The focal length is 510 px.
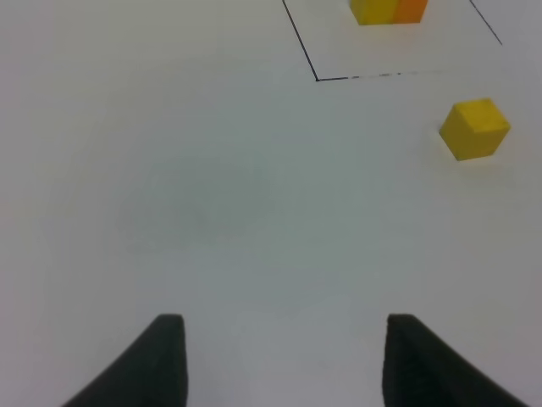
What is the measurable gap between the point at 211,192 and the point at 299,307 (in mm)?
128

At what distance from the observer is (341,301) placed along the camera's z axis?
39.0 centimetres

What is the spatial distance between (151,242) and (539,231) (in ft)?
1.057

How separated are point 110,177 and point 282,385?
0.229 metres

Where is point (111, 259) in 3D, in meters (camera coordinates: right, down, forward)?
(-0.123, 0.045, 0.401)

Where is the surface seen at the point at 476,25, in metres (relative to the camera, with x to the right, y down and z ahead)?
(0.243, -0.207, 0.612)

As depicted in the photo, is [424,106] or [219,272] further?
[424,106]

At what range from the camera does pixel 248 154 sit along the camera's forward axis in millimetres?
473

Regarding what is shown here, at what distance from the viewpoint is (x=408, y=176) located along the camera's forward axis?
0.467m

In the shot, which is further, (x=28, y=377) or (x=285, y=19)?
(x=285, y=19)

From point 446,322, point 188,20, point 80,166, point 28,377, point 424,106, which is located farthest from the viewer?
point 188,20

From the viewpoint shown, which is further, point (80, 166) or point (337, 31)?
point (337, 31)

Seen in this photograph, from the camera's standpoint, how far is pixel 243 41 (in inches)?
22.52

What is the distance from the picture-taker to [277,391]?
0.347m

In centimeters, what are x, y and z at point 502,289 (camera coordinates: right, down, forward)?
(18.0, 6.9, 40.3)

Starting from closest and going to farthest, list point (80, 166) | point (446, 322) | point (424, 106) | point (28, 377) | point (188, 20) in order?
point (28, 377) → point (446, 322) → point (80, 166) → point (424, 106) → point (188, 20)

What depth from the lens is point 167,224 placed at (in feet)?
1.389

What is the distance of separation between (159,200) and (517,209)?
1.013 feet

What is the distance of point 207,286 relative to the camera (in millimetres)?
391

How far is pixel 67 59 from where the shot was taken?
54.0 centimetres

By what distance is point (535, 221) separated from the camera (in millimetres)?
444

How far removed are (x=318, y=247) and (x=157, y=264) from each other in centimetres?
12.8

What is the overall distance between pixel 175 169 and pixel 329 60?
218 mm
